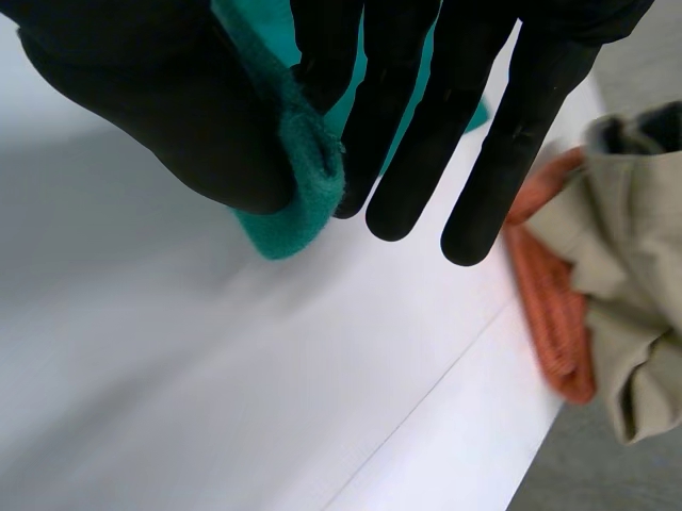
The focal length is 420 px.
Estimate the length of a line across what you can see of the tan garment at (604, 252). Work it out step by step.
Real size ≈ 23.6 cm
Endpoints: (604, 119), (604, 398)
Apparent size = 398 - 119 = 279 px
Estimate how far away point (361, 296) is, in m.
0.258
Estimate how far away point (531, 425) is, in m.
0.360
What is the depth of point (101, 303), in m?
0.172
